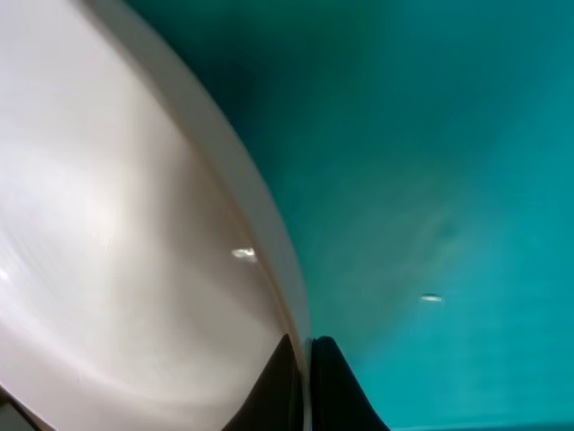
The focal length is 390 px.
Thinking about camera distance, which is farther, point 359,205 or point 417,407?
point 417,407

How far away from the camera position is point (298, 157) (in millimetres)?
146

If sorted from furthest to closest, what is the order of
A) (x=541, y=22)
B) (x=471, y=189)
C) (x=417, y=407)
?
(x=417, y=407) → (x=471, y=189) → (x=541, y=22)

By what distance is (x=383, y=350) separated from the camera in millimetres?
190

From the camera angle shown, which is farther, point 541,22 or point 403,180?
point 403,180

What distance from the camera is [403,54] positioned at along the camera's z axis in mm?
122

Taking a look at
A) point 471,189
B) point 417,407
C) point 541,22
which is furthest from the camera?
point 417,407

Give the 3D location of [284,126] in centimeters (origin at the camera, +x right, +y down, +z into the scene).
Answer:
(-0.1, -3.2, 14.1)

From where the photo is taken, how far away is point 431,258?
159 millimetres

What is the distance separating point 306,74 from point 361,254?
2.99 inches

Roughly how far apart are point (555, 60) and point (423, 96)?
0.041 metres

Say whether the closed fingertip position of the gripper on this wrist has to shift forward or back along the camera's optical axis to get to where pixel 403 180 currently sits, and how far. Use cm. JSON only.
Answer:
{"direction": "forward", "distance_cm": 4.9}

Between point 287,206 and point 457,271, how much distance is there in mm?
77

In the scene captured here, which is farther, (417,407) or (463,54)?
(417,407)

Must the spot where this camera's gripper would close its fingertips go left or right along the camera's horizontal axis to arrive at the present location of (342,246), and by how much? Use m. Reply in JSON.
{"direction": "right", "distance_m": 0.019}

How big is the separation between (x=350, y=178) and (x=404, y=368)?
109mm

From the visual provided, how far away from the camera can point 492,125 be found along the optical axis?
0.422 ft

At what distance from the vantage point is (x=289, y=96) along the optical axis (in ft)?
0.445

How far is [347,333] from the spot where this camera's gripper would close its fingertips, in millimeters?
99

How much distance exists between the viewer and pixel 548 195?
0.138m

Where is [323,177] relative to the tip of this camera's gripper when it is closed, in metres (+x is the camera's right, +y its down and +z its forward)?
(0.010, -0.048, 0.053)

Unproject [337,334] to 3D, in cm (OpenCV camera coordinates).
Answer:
(2.5, 5.8, 18.9)

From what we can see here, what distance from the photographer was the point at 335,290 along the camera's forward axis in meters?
0.175

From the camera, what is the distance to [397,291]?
17.0cm

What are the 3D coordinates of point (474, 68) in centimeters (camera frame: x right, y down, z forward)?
(6.0, -4.7, 12.1)

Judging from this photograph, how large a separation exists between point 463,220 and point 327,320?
7.8 centimetres
